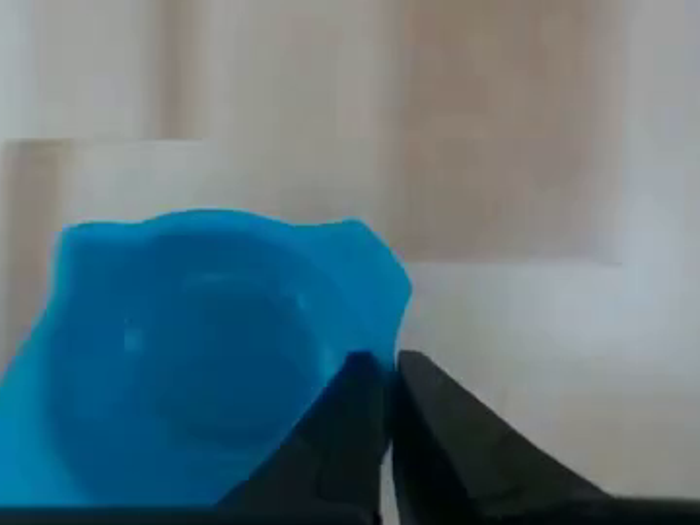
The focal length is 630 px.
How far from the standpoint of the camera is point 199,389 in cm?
12.6

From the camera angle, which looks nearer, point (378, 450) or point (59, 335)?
point (378, 450)

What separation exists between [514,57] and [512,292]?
49 mm

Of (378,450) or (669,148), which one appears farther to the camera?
(669,148)

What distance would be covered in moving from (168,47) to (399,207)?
0.064 m

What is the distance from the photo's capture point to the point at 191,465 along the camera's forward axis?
0.124 metres

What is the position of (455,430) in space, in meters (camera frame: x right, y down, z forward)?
(0.013, 0.020, 0.076)

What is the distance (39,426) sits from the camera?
12.8 centimetres

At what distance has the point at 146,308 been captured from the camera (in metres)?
0.128

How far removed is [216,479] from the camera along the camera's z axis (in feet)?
0.404

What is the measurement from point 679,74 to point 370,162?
0.065 meters

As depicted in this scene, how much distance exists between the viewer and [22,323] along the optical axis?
13.7 cm

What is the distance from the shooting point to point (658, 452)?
12.5cm

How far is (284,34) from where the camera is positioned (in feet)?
0.456

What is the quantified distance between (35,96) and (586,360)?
13.3 cm

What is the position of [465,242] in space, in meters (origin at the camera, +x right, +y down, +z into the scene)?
(0.024, -0.004, 0.132)

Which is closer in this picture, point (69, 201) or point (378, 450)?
point (378, 450)
